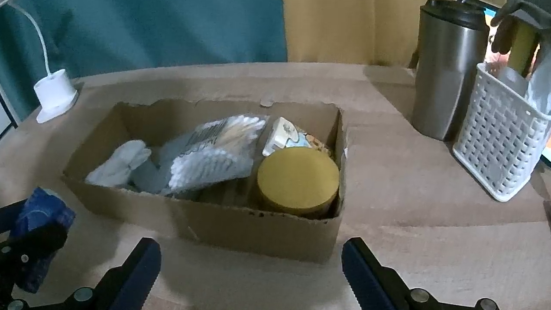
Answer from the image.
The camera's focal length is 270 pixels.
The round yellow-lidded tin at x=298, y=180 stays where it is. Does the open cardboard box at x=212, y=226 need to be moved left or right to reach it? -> Right.
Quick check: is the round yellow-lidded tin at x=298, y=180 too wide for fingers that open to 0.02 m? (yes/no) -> Yes.
